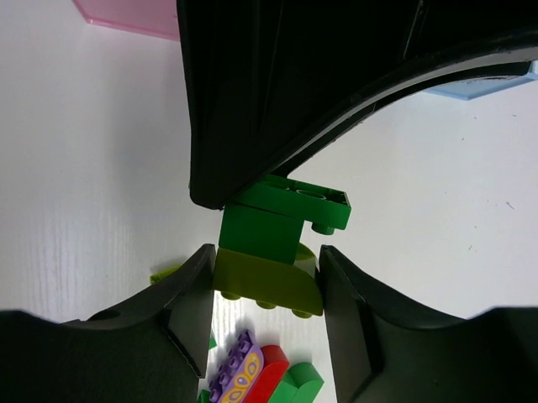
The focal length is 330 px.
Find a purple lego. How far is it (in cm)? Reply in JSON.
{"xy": [238, 374], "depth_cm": 27.2}
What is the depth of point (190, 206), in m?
0.286
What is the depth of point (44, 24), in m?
0.253
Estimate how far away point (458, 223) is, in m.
0.356
